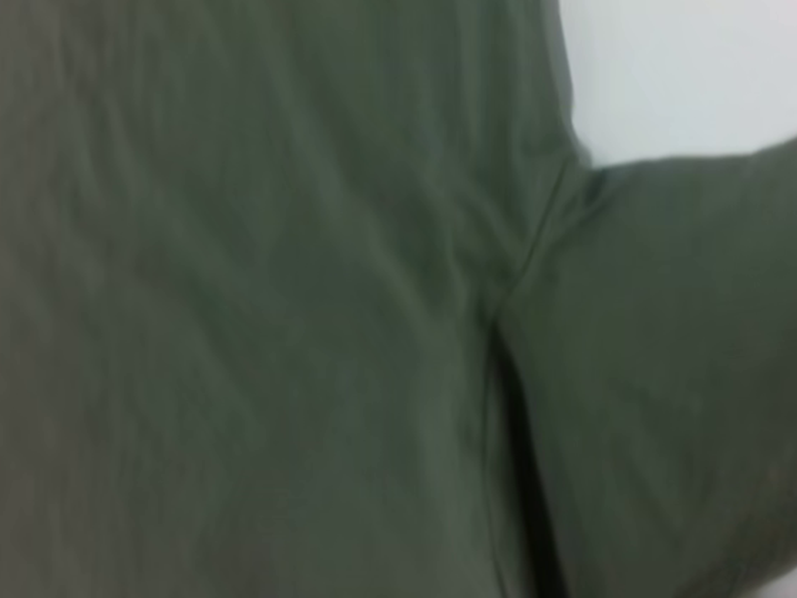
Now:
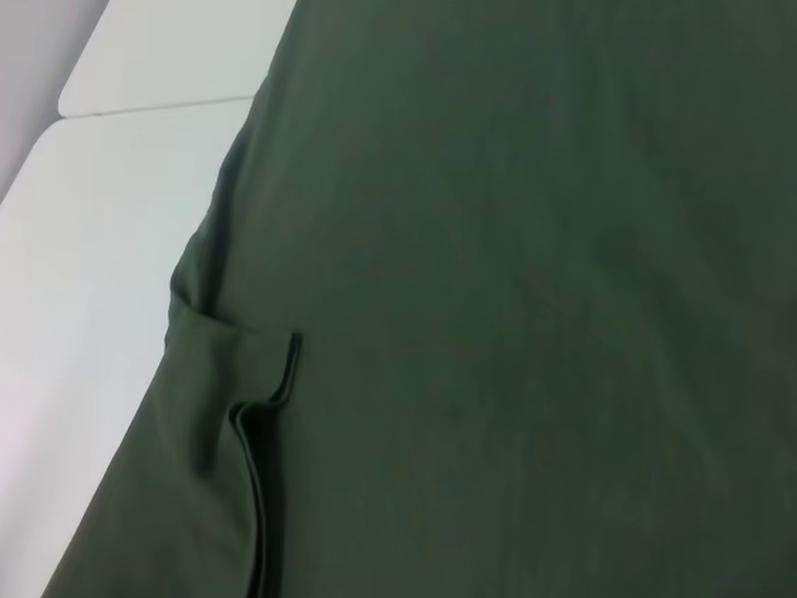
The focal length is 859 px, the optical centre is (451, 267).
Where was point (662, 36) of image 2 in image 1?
[143, 60]
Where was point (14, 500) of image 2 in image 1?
out of view
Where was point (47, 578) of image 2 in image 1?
out of view
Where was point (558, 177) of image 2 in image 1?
[96, 218]
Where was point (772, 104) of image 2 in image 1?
[228, 86]
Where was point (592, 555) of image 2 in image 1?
[185, 542]
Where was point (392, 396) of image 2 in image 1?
[12, 484]
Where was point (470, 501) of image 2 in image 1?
[90, 547]
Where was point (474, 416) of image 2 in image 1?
[78, 467]
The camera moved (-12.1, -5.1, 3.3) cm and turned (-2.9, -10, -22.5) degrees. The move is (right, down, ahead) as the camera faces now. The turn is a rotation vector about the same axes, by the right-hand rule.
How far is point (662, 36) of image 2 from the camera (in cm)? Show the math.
In image 1: (143, 60)
Lens distortion: small
Corrected for the turn = (143, 60) rotated by (2.9, 10, 22.5) degrees = (404, -49)
Shift in x = 404 − 662 = -258 px
Pixels from centre = 404 − 451 = -47 px
Depth = (focal length × move right − pixels from centre × move ahead) ÷ shift = (859 × (-12.1) − (-47) × 3.3) ÷ (-258) = (-10393.9 − (-155.1)) ÷ (-258) = -10238.8 ÷ (-258) = 39.7 cm
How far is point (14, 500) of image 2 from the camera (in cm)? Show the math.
In image 1: out of view, so can't triangulate
Estimated depth ≈ 54.7 cm
